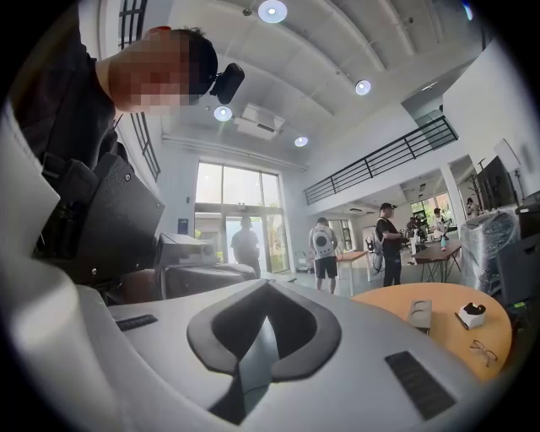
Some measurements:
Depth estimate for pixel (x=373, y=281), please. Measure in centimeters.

Approximately 259.4cm.

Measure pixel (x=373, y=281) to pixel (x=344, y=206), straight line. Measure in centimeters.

Approximately 359.7cm.

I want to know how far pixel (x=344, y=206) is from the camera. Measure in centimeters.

Approximately 539.4cm.

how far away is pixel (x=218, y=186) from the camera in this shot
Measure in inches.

Approximately 191.7in.

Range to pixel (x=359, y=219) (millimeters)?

Approximately 8099mm.

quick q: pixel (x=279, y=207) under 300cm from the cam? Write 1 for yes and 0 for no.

0

